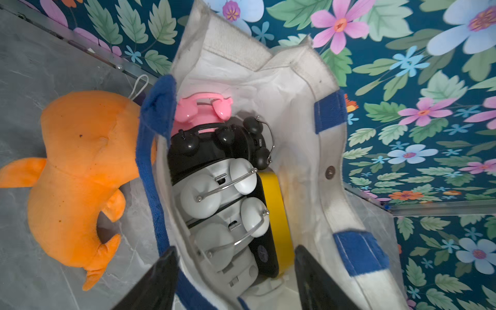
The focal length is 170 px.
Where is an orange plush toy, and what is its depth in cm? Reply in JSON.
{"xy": [90, 122], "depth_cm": 19.7}
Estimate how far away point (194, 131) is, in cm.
21.6
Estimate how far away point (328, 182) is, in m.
0.183
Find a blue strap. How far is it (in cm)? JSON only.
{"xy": [329, 108], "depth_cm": 19.5}
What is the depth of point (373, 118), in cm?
35.2
